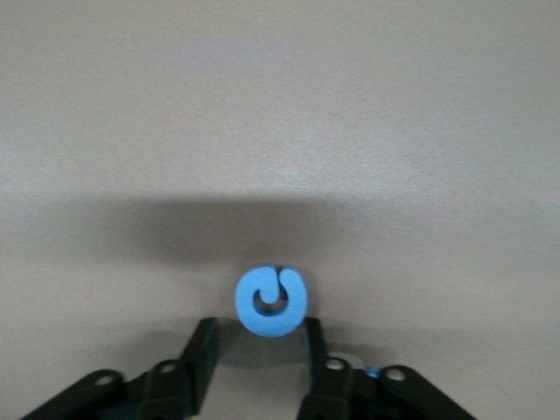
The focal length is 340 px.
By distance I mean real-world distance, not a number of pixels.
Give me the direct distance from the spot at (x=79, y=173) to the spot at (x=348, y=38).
Measured in 3D, the distance from the spot at (x=79, y=173) to the spot at (x=348, y=38) is 13.7 cm.

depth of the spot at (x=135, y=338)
The depth of the spot at (x=135, y=338) is 15.5 cm.

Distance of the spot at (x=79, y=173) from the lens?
In camera coordinates, the spot at (x=79, y=173) has a depth of 15.3 cm.

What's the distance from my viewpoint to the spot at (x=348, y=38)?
From where the picture was taken, the spot at (x=348, y=38) is about 15.2 cm away.

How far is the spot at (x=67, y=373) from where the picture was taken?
The spot at (x=67, y=373) sits 15.5 cm from the camera.

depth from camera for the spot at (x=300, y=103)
From where the picture was taken, the spot at (x=300, y=103) is about 15.3 cm away.

